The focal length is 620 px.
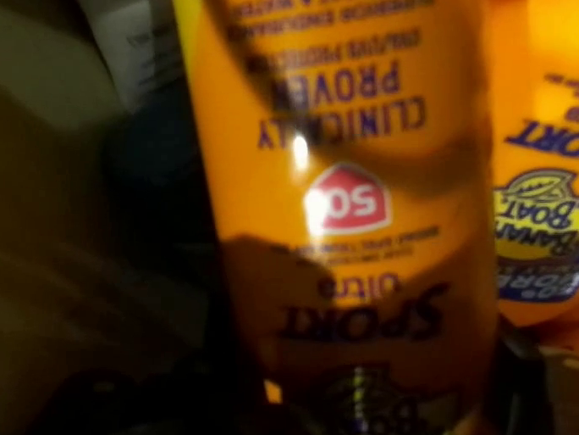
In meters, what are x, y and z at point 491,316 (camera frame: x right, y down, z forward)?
(0.041, 0.020, 0.131)

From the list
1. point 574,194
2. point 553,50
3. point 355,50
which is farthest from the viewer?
point 574,194

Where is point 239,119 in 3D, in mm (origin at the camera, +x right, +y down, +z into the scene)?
(-9, -17, 107)

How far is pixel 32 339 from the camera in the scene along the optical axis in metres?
0.126

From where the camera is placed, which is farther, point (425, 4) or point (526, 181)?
point (526, 181)

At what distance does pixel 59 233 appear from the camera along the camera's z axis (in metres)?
0.142

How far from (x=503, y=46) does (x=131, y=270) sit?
0.107 meters

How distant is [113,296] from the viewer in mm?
159

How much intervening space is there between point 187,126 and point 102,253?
39 millimetres

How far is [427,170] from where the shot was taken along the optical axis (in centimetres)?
10.9

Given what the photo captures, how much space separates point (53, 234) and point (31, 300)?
0.058 ft

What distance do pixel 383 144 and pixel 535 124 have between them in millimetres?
52

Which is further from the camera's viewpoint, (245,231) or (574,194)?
(574,194)

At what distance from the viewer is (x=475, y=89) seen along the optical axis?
4.32 inches

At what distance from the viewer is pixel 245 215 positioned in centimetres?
11.5

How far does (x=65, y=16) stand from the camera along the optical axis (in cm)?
15.9

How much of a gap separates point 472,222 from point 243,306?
4.7cm

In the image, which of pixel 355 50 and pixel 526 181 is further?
pixel 526 181

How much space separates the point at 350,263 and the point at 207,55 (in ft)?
0.145

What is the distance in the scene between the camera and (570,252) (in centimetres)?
16.2

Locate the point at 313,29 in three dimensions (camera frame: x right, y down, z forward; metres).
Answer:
(0.003, -0.029, 0.096)

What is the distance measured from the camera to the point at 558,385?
0.110 metres

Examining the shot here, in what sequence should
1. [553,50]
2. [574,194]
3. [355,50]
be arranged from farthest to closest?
1. [574,194]
2. [553,50]
3. [355,50]
